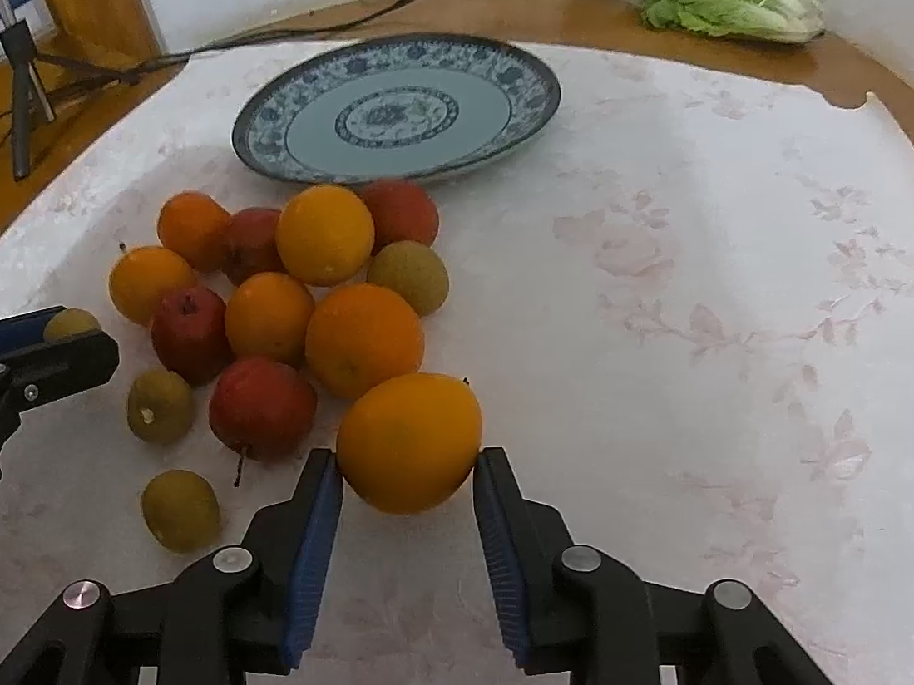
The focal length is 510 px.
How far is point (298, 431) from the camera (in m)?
0.14
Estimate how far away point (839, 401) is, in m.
0.13
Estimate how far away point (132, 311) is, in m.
0.17
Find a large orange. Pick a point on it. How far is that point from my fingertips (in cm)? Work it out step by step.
Where the fingertips would meet: pixel (419, 471), depth ~ 12.9 cm
Large orange: pixel (365, 337), depth ~ 14.1 cm
Ahead = object depth - fingertip depth = 14.1 - 12.9 = 1.2 cm
Right of the fingertips ~ -1.5 cm
Down from the fingertips ~ -3.4 cm
Straight-line distance = sqrt(ahead**2 + right**2 + down**2) = sqrt(1.2**2 + (-1.5)**2 + (-3.4)**2) = 3.9 cm
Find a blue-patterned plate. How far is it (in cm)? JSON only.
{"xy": [434, 105], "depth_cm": 26.4}
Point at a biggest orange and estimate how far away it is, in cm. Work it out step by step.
Location: (407, 446)
Opposite edges: (337, 443), (481, 443)
Size in pixels = 481 - 337 = 144 px
Real size ~ 3.3 cm
Distance = focal length * real size / size in pixels = 510 * 3.3 / 144 = 11.7 cm
